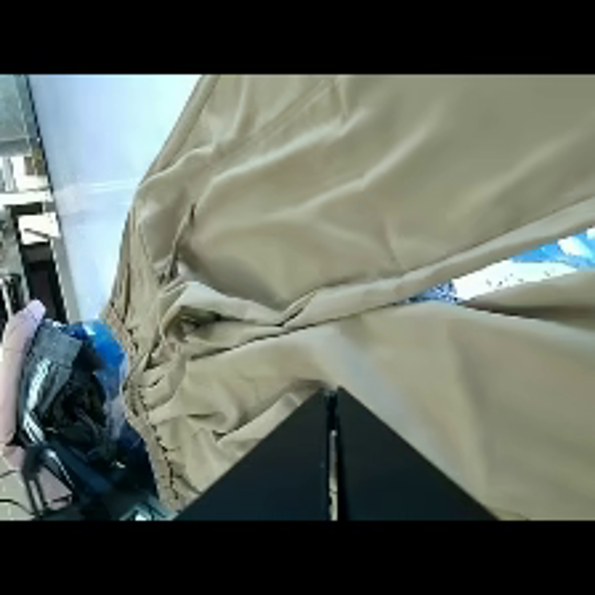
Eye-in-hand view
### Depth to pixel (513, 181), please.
Roughly 34.0 cm

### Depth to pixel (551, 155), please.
Roughly 32.0 cm

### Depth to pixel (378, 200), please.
Roughly 42.5 cm

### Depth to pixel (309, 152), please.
Roughly 47.4 cm

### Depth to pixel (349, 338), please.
Roughly 47.3 cm

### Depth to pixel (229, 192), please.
Roughly 57.3 cm

